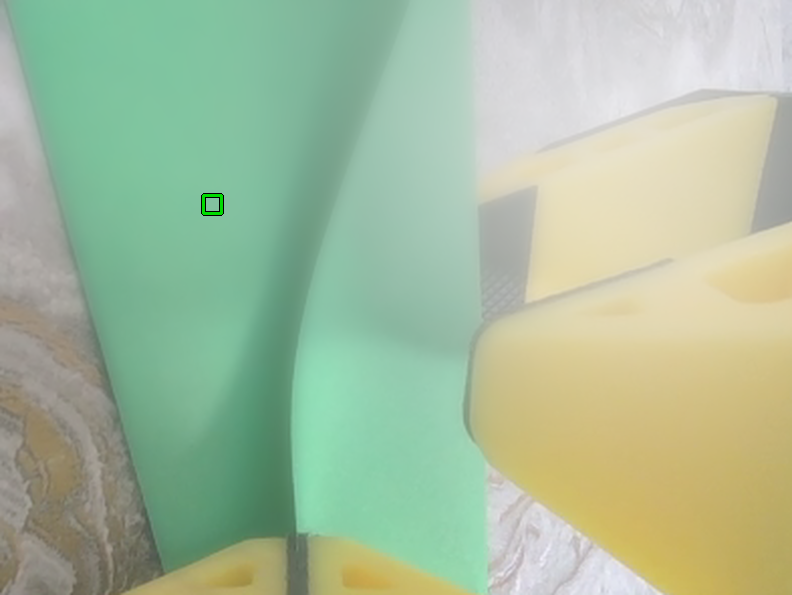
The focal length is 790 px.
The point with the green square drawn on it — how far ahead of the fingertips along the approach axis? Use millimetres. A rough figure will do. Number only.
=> 17
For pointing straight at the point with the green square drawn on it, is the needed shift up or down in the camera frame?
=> up
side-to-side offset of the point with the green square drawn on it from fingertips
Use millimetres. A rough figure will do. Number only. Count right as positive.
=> -10
